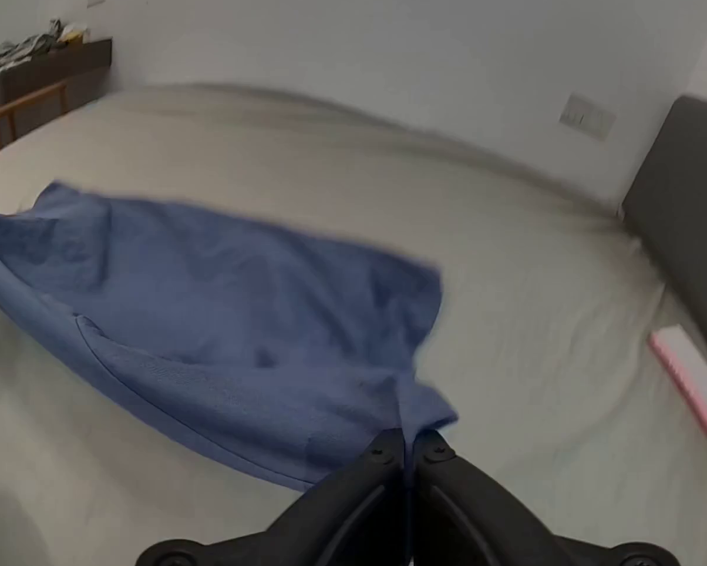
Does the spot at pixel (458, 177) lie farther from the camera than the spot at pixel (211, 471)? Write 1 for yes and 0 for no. 1
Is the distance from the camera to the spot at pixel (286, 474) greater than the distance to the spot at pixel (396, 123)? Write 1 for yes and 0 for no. 0
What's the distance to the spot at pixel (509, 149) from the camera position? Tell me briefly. The spot at pixel (509, 149) sits about 0.968 metres away.
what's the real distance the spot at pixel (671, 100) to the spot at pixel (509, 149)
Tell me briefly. Somewhere around 0.631 metres.
